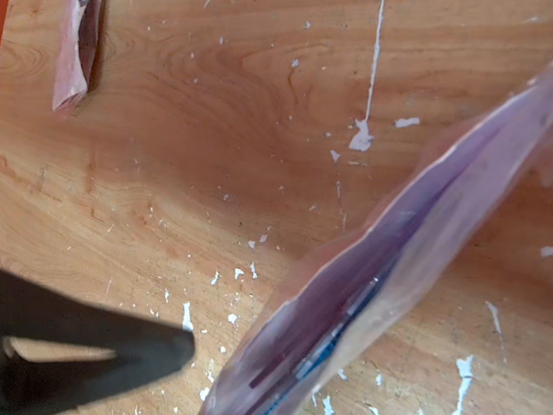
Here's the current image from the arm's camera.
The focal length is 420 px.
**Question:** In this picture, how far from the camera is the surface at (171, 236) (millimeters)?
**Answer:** 266 millimeters.

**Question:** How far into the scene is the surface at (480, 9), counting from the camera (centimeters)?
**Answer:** 16.7 centimeters.

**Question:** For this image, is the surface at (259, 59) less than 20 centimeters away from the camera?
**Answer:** No.

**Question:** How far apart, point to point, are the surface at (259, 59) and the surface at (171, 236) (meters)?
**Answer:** 0.114 meters.

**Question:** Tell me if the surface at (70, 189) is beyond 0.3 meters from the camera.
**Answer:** Yes.

